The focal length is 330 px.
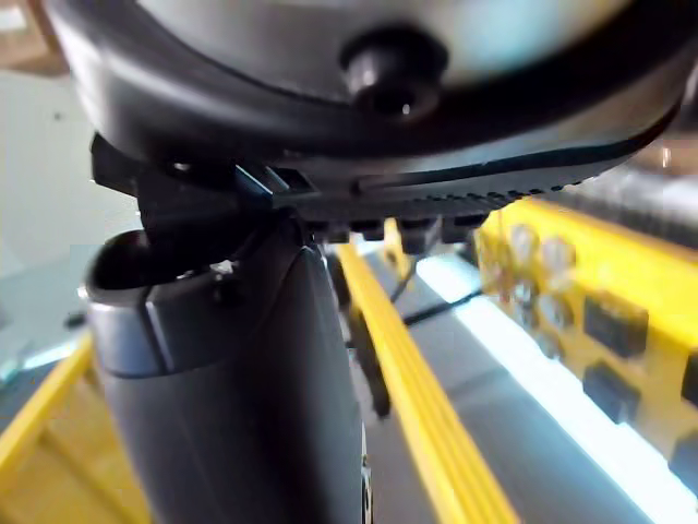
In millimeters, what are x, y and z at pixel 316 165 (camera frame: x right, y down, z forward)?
(-7, -19, 60)

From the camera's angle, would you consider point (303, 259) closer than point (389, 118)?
No

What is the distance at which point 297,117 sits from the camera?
0.167 ft

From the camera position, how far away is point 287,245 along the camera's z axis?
0.225 feet

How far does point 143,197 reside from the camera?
0.062 meters

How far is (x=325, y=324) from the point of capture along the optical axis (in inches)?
3.11

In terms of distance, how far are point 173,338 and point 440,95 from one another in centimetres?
5.8

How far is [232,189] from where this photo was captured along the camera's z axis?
61 mm

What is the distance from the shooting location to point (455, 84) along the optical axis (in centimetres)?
5.3

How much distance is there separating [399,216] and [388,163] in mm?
42

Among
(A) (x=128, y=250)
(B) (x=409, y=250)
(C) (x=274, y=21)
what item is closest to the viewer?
(C) (x=274, y=21)

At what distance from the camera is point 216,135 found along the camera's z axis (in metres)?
0.053

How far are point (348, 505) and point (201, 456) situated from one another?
4.8 centimetres

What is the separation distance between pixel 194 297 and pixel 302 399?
30 mm

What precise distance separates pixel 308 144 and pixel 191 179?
0.076ft

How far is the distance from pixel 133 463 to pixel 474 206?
9.8 centimetres

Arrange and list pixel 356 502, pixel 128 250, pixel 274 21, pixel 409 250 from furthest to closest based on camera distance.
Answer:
pixel 409 250, pixel 356 502, pixel 128 250, pixel 274 21

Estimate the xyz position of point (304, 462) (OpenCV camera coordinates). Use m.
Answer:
(-0.010, 0.039, 0.066)

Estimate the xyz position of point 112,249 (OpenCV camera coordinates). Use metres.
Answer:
(-0.049, -0.004, 0.066)

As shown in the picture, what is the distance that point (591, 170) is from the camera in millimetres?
75

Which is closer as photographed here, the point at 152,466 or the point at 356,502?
the point at 152,466

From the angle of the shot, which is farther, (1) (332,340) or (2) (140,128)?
(1) (332,340)

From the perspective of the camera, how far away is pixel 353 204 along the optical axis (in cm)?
8.4
